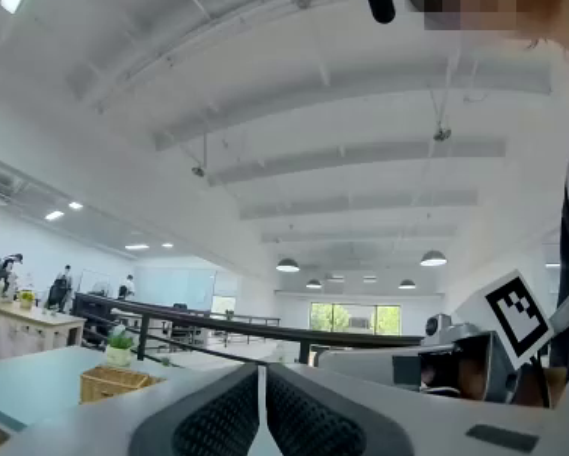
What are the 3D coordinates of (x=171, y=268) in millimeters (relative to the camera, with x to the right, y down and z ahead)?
(-2985, 1030, 5518)

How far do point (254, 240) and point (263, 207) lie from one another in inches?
53.97

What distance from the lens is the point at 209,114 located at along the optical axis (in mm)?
2983

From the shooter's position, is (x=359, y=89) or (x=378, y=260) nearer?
(x=359, y=89)

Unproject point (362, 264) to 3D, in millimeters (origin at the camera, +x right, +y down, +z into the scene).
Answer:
(2232, 1016, 6331)

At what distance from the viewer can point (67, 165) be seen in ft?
6.848

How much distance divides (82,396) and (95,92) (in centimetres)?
336.5

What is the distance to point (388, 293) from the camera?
5986mm

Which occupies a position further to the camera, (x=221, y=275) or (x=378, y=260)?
(x=378, y=260)

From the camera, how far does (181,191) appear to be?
408.6 cm

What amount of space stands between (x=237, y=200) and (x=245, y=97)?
2781 mm

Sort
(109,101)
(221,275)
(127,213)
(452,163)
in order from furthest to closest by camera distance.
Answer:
(221,275), (452,163), (127,213), (109,101)

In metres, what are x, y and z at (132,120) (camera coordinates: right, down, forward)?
(-2.224, -1.691, 2.867)

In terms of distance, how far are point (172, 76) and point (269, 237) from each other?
455.7cm

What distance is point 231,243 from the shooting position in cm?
554.7

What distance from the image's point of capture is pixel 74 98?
2.107m

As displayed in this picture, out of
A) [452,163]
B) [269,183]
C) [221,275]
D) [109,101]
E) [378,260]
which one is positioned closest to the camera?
[109,101]

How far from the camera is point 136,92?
89.91 inches

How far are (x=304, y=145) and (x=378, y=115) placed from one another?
1.226 metres

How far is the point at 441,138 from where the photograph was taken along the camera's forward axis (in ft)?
6.863

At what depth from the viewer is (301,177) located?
441.4 centimetres

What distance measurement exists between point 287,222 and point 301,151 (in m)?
2.254

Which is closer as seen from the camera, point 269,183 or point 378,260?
point 269,183
